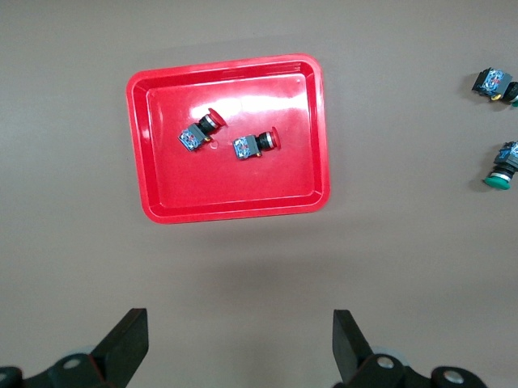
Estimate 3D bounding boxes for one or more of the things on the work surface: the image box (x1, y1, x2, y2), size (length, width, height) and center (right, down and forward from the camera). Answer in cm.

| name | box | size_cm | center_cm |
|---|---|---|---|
| red plastic tray | [126, 54, 330, 223] | [32.8, 26.2, 2.9] | [-5.2, -8.8, 54.8] |

